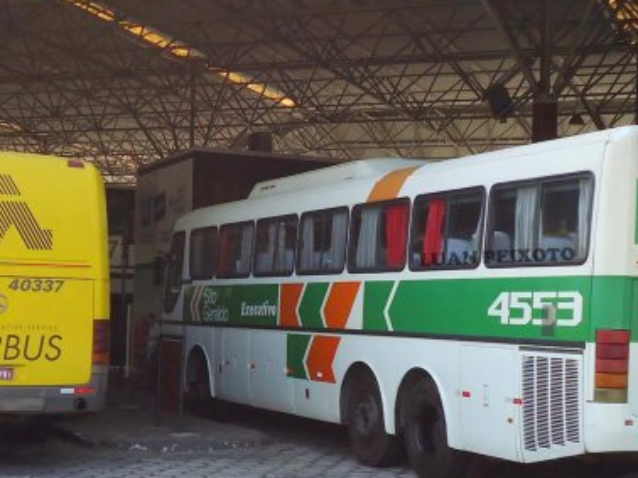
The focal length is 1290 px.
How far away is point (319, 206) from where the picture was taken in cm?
1410

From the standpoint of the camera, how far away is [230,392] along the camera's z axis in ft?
53.7

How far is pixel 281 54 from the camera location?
31.3 metres

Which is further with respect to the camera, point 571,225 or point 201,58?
point 201,58

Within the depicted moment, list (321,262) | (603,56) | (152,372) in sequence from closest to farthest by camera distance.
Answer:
(321,262)
(152,372)
(603,56)

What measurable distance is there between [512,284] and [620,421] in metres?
1.59

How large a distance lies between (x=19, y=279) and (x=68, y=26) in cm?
1725

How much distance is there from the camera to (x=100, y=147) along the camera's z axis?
1850 inches

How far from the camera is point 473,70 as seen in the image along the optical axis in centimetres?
3135

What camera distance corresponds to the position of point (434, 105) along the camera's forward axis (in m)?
36.4

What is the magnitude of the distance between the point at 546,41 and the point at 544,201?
10.2 metres

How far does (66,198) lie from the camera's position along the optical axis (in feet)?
40.0

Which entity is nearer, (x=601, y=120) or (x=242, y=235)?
(x=242, y=235)

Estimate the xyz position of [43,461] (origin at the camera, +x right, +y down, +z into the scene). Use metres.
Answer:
(-2.64, 2.13, 12.44)

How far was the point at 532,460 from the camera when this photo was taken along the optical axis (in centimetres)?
1001

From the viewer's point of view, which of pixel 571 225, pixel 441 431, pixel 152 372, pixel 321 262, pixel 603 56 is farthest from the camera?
pixel 603 56

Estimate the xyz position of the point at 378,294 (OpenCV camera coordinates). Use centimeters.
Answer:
(58, 54, 1257)

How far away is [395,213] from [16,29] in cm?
1730

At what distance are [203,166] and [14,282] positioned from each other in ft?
29.0

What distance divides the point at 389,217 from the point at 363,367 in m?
1.55

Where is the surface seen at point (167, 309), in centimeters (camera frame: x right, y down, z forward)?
(-220, 103, 1888)

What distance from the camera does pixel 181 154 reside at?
21.0m

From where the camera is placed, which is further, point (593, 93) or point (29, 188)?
point (593, 93)
